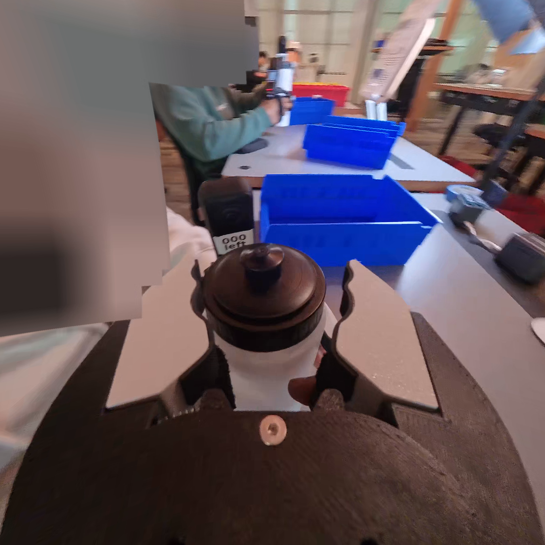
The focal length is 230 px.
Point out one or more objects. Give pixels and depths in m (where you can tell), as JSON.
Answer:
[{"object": "open blue bin", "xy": [339, 218]}, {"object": "small dark box", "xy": [522, 259], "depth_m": 0.414}, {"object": "lid", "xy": [262, 297], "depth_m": 0.105}, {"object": "green sleeve", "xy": [206, 123], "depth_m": 0.772}, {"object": "grey table", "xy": [442, 309], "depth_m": 0.367}]

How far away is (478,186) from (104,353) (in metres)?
1.078

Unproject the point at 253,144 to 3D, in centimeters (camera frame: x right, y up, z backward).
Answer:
(-7.0, 48.2, -85.7)

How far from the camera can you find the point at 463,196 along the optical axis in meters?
0.554

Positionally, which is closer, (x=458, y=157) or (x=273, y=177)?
(x=273, y=177)

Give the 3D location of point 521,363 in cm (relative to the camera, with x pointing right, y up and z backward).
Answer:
(33.1, -12.1, -30.4)

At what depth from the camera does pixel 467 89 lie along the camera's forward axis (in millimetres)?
1943

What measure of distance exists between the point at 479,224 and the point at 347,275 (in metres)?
0.666

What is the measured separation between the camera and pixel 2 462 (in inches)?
6.95

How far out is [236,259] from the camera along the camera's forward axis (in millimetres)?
123

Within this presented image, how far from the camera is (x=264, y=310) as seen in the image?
0.331 feet

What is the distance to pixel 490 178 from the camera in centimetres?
75.5

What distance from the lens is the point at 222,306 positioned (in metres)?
0.104

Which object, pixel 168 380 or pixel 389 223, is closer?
pixel 168 380

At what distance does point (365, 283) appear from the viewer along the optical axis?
0.104m

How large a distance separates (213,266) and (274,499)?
3.83 inches

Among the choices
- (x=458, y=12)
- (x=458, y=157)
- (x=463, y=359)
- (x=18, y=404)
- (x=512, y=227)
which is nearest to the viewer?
(x=18, y=404)

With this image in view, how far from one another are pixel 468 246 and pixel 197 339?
24.42 inches
